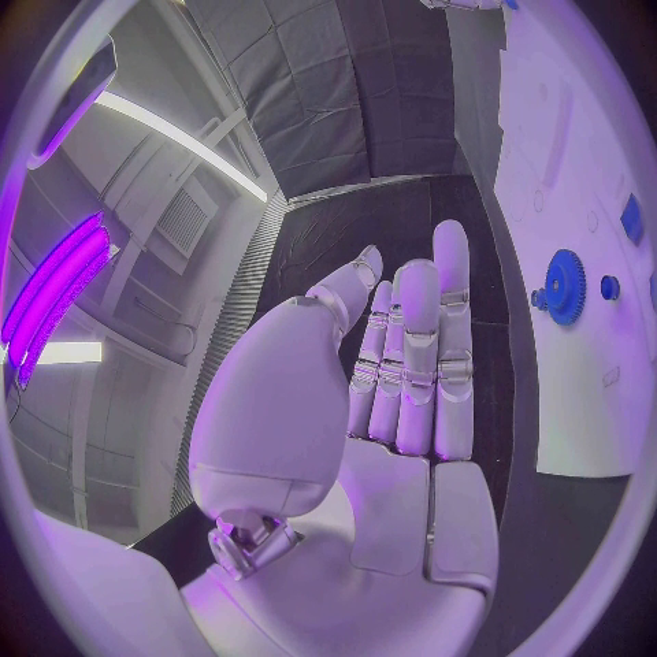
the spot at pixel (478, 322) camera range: 67.7 cm.
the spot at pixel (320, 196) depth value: 131.3 cm.
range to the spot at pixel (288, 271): 115.9 cm.
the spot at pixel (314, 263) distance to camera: 108.1 cm.
